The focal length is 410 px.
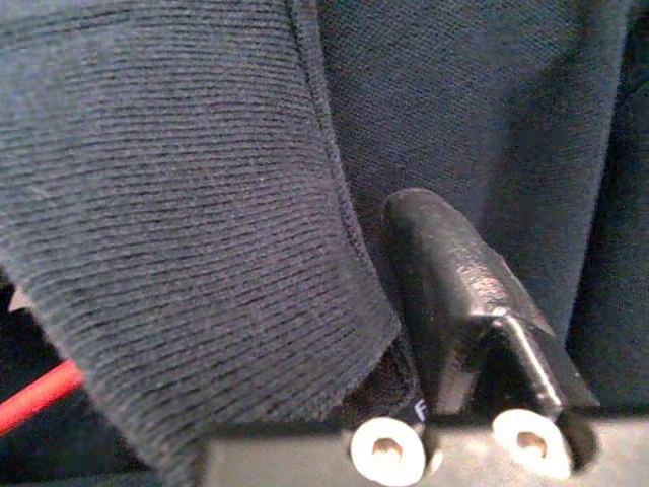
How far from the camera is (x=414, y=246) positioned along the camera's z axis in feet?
0.240

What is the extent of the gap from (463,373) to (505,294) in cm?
1.4

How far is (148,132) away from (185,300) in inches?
1.01

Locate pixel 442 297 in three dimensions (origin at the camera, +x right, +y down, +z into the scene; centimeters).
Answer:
(1.8, 1.0, 6.3)

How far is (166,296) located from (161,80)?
0.108 feet

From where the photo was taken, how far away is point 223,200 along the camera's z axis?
6.5cm

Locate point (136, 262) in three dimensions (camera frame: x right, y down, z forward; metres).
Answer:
(-0.028, 0.004, 0.059)

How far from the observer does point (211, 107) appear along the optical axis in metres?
0.066

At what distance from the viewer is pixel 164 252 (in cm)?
6.0

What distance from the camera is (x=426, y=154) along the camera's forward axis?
10.1 centimetres

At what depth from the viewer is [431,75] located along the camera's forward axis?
3.71 inches

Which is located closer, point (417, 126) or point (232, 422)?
point (232, 422)

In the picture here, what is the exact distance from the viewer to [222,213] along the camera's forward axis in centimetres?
6.4

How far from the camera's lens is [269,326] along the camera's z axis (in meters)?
0.062

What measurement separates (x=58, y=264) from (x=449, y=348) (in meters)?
0.058

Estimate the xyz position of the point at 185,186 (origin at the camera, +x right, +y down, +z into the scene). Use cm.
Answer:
(-2.1, -0.7, 6.1)

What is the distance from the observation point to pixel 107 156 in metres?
0.058

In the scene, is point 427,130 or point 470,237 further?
point 427,130

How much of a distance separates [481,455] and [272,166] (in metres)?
0.053

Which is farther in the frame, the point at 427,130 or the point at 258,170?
the point at 427,130
